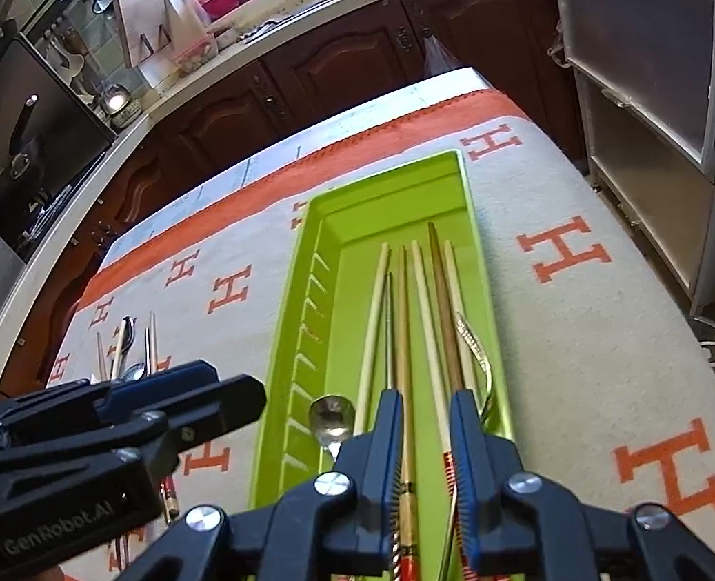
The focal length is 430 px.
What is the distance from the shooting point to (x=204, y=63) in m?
1.154

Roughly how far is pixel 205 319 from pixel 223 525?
30.8 cm

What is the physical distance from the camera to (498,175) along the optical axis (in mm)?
302

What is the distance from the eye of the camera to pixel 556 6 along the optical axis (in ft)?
2.555

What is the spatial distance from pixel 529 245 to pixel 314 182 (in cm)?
24.9

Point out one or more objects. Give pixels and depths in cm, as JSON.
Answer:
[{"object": "fork", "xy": [479, 355], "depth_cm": 20.8}, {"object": "chopsticks", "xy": [445, 314], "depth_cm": 23.6}]

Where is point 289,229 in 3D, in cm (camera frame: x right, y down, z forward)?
(-6.4, -5.6, 38.5)

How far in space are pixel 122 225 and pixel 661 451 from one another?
38.36 inches

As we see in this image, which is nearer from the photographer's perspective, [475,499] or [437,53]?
[475,499]

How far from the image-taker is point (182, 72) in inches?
46.93

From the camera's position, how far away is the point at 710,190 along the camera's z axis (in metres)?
0.480

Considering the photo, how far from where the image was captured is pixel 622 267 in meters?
0.204

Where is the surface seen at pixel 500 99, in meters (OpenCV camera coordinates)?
(0.141, -0.199, 0.385)

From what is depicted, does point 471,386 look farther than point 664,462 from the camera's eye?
Yes

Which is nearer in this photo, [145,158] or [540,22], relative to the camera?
[540,22]

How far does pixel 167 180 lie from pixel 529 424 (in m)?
1.083

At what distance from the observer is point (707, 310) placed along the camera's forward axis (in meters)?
0.634

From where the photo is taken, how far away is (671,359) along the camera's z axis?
15.9cm
